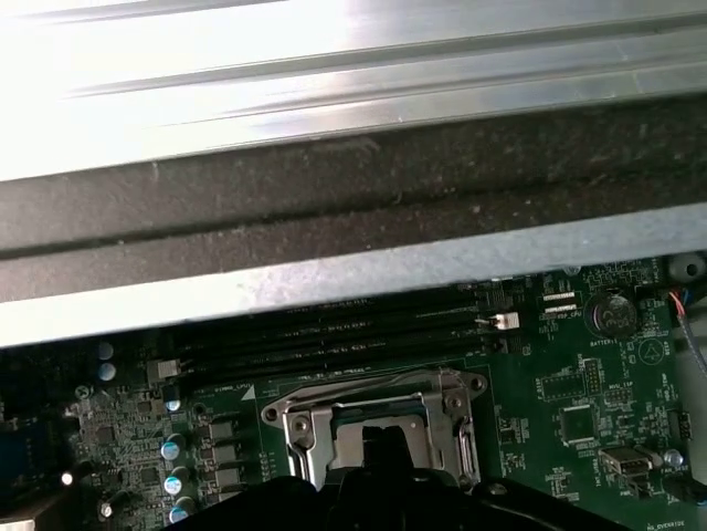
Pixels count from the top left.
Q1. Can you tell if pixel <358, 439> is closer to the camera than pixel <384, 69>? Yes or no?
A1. Yes.

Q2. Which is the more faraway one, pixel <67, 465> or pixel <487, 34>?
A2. Pixel <487, 34> is further away.

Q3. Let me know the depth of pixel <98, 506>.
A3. Around 8 inches.

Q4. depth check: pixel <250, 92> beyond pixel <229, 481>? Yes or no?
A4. Yes.

